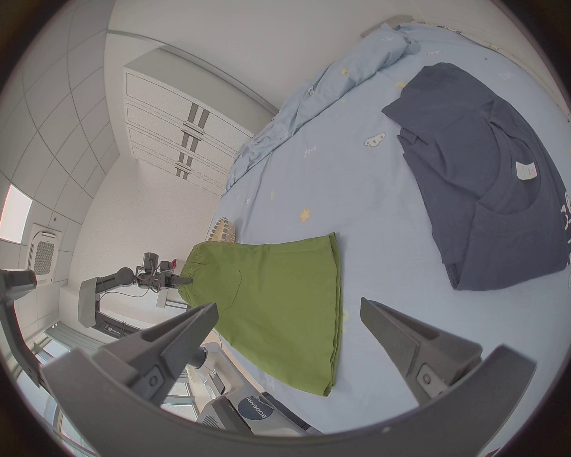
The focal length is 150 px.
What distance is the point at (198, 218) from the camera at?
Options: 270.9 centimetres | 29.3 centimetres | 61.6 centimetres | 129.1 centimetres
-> 270.9 centimetres
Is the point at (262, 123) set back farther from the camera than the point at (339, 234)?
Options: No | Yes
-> Yes
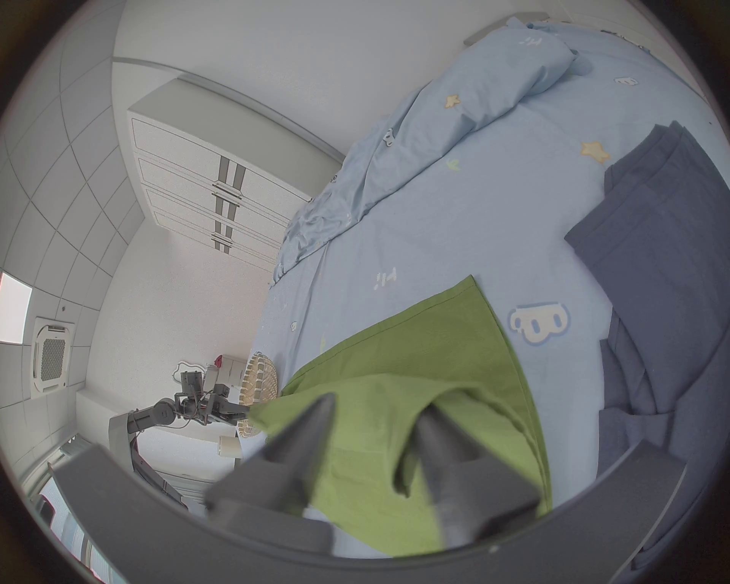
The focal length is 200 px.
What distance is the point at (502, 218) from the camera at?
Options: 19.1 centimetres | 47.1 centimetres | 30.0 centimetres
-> 19.1 centimetres
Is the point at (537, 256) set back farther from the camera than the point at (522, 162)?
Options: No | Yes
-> No
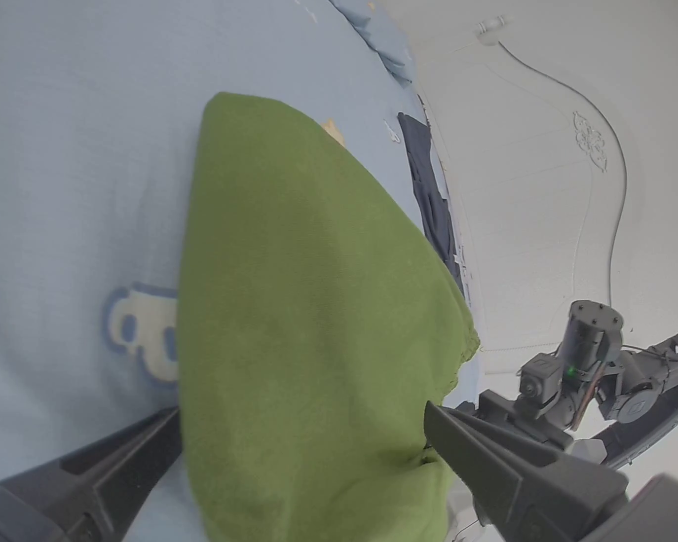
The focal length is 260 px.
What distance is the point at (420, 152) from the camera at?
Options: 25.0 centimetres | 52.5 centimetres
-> 52.5 centimetres
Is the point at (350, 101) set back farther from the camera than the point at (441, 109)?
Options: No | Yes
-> No
